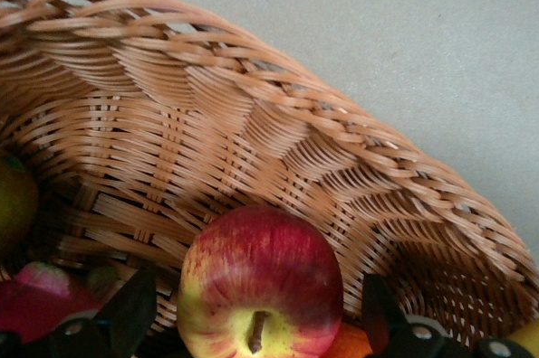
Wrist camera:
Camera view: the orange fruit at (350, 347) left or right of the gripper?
right

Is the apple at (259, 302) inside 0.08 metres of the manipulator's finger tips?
yes

